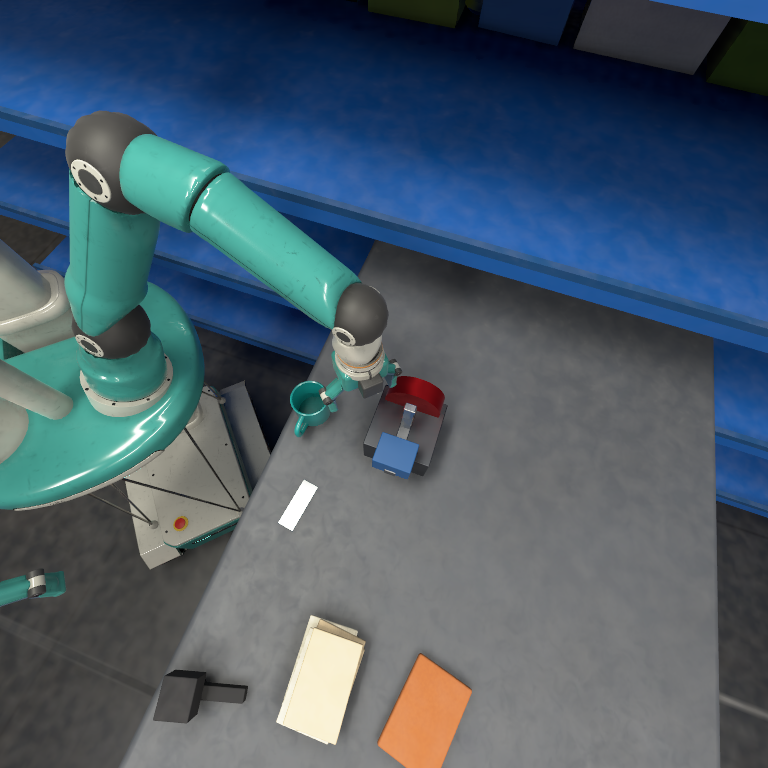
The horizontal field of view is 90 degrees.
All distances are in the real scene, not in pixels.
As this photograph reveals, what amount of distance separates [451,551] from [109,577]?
136.0 centimetres

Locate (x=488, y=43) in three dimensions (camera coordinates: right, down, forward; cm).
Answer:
(27.6, -89.9, 101.5)

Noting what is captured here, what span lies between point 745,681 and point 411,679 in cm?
148.3

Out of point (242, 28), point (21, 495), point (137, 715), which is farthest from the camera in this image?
point (137, 715)

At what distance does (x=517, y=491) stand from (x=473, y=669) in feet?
1.042

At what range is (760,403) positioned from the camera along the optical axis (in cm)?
98.8

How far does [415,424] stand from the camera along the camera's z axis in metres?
0.735

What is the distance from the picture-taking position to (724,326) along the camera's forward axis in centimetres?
66.1

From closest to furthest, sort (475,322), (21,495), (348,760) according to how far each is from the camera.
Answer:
1. (348,760)
2. (21,495)
3. (475,322)

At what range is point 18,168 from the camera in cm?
126.1

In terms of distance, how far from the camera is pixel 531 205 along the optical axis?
0.766 meters

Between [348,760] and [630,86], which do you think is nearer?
[348,760]

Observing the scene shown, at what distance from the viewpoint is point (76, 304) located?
0.539 m

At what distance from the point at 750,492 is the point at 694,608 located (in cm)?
82.7

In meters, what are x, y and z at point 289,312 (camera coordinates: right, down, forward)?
(-0.363, -0.275, 1.476)

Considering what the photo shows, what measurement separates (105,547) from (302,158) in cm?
152.3

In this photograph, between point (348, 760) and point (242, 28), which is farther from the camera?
point (242, 28)

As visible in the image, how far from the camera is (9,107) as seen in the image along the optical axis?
0.842m

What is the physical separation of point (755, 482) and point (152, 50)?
7.047 feet

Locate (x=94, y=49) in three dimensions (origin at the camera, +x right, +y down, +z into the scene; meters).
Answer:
(-0.712, -0.823, 0.945)

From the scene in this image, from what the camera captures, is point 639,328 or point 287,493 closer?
point 287,493

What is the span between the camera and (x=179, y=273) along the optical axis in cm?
153.7

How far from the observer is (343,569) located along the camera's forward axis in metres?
0.708
